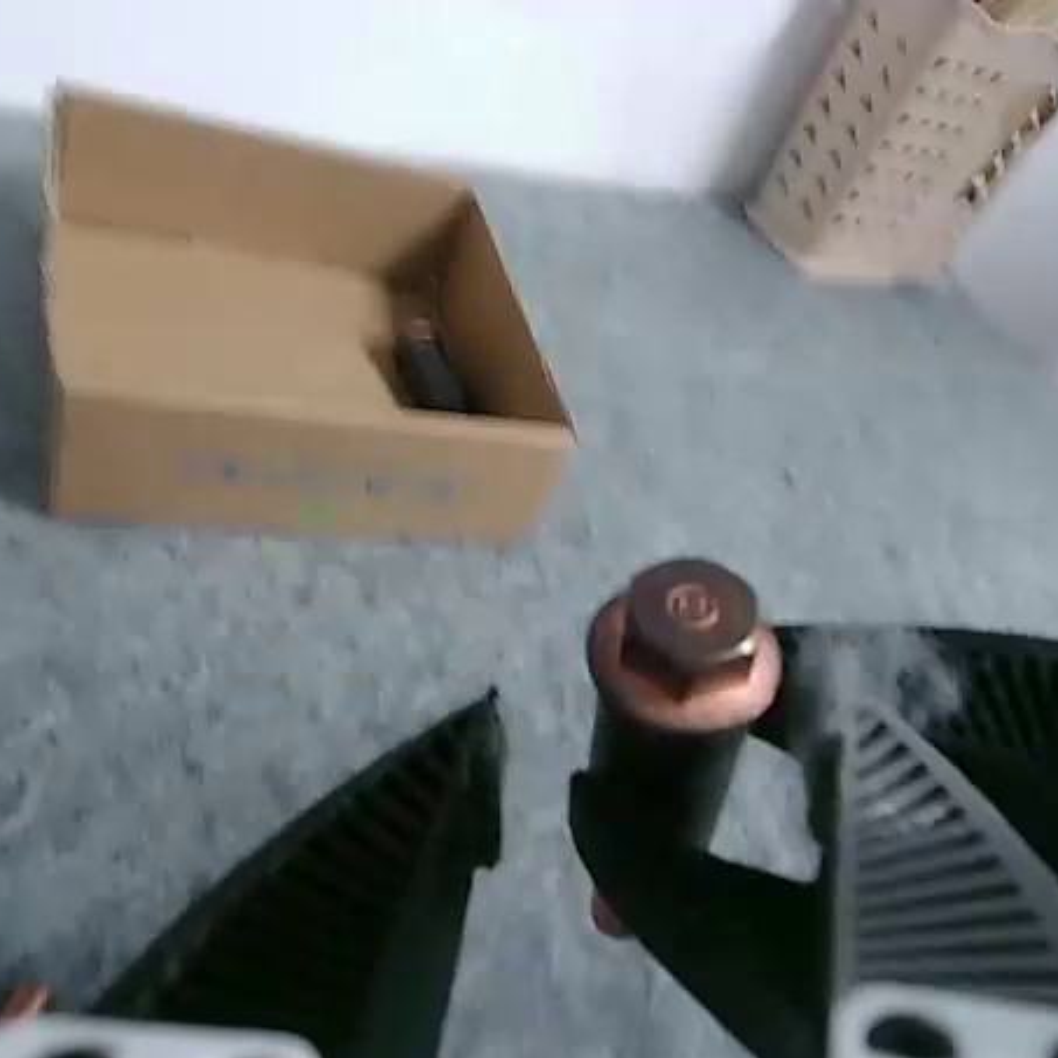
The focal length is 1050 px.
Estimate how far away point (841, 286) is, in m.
0.62
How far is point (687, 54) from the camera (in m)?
0.55
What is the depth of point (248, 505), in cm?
30.9
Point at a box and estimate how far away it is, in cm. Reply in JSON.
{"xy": [237, 274], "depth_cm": 39.7}
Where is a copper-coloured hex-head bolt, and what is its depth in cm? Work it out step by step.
Position in the image: (692, 613)
Opposite edges: (683, 695), (699, 558)
Apparent span = sqrt((699 - 683)^2 + (695 - 558)^2) = 138 px
True span: about 1.5 cm
Distance from the camera = focal length * true span / apparent span = 1050 * 1.5 / 138 = 11.4 cm
